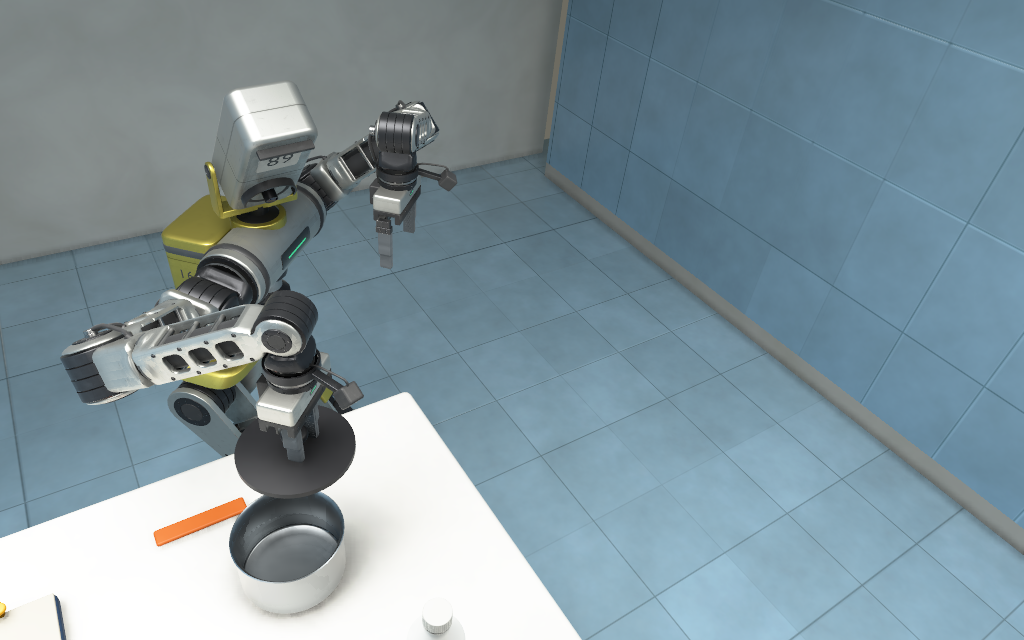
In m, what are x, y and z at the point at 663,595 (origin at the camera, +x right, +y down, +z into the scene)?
(0.452, 0.822, 2.080)

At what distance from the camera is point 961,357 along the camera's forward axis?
2303 millimetres

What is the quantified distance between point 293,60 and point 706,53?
1797mm

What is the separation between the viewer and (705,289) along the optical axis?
3209mm

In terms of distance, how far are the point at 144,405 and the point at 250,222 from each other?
4.855 feet

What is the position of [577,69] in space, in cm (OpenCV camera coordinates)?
(33.2, -126.8, 353.1)

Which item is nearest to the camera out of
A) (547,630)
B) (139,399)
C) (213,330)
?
(213,330)

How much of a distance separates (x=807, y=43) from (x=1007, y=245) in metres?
0.941

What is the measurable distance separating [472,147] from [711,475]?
2.339 meters

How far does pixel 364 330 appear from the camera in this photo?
286.4 centimetres

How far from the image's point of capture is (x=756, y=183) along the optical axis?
9.185 feet

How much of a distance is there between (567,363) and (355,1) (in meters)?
1.877

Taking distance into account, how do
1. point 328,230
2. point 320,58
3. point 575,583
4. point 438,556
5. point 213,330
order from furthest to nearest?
1. point 328,230
2. point 320,58
3. point 575,583
4. point 438,556
5. point 213,330

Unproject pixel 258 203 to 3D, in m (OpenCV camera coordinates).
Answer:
(-0.464, -0.213, 1.276)

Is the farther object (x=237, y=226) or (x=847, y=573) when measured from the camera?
(x=847, y=573)

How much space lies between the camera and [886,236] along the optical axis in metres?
2.403

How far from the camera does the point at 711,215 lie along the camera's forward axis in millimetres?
3050

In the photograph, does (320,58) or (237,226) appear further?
(320,58)

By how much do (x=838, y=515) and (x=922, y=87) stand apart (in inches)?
55.56

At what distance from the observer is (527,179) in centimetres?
399.6

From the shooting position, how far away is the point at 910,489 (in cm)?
248.9

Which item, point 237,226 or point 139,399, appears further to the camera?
point 139,399

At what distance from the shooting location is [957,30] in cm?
204.1
